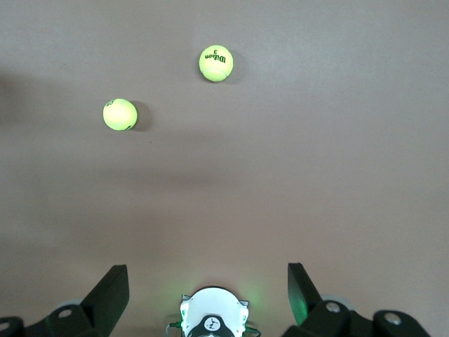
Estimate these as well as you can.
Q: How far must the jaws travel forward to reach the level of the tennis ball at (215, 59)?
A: About 38.5 cm, forward only.
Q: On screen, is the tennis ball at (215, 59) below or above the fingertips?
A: The tennis ball at (215, 59) appears above the fingertips in the 2D image.
